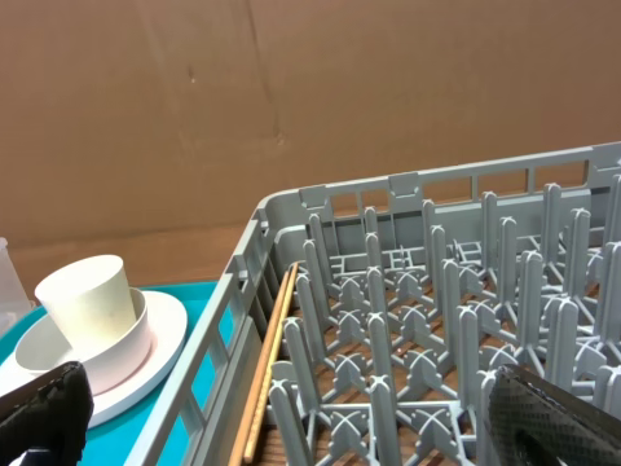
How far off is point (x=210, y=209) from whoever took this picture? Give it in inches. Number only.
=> 26.1
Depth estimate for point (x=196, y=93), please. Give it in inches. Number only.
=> 22.8
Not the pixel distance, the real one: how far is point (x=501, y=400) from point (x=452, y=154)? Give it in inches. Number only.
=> 20.7
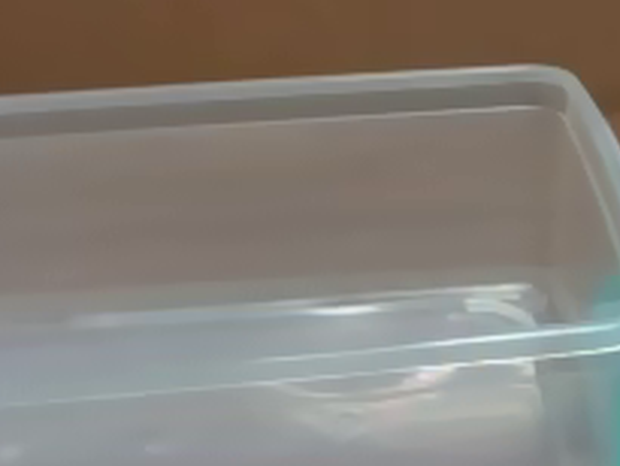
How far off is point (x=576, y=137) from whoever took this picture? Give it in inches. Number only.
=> 13.0
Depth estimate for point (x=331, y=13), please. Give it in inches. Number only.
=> 23.3
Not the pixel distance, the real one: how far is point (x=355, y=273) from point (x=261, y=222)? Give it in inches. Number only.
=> 1.8
